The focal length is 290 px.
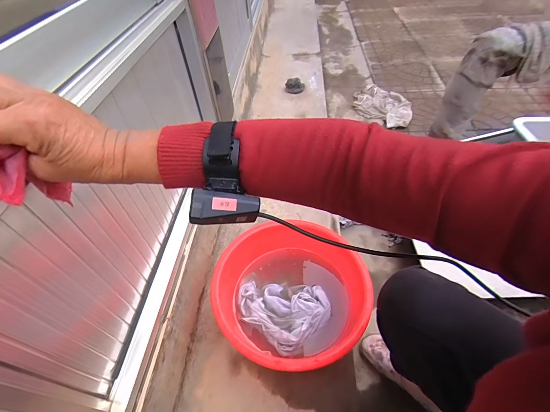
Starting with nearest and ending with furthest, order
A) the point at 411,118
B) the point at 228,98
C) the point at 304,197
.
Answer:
1. the point at 304,197
2. the point at 228,98
3. the point at 411,118

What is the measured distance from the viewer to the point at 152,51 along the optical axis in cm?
58.9

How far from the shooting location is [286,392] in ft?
2.040

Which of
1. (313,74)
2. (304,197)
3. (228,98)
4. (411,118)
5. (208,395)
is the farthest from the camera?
(313,74)

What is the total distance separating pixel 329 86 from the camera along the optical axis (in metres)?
1.773

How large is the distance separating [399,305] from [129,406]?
462 millimetres

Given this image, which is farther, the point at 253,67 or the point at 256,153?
the point at 253,67

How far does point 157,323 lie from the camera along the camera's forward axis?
56.4cm

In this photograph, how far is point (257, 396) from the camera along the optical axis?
2.031ft

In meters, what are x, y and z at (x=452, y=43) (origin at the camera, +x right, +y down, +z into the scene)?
(1.263, -1.160, 2.061)

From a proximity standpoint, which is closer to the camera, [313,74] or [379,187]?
[379,187]

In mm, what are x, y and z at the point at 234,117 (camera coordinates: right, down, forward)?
(-157, -346, 1130)

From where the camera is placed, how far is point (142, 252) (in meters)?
0.569

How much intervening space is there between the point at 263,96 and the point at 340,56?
0.916 m

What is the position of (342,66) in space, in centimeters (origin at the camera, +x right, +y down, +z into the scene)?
(45.7, -94.1, 194.8)

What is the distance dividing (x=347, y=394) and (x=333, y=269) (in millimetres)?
284

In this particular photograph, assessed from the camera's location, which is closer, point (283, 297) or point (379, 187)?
point (379, 187)

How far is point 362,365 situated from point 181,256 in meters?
0.557

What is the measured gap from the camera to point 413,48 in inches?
83.85

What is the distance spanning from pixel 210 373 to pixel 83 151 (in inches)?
22.61

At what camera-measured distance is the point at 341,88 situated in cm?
175.6

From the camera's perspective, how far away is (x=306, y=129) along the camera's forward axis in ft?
0.948

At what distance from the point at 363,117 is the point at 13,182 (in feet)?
5.078
